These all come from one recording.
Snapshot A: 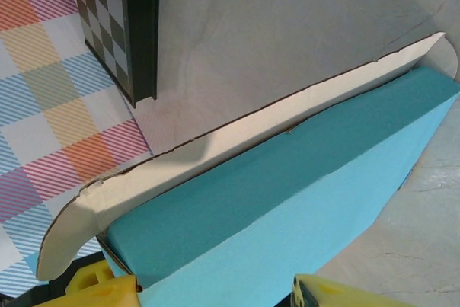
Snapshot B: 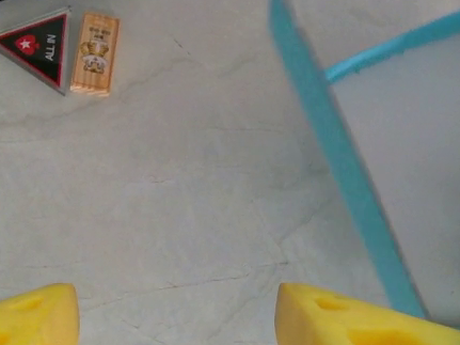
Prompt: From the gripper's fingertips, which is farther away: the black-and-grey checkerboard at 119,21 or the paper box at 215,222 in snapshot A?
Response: black-and-grey checkerboard

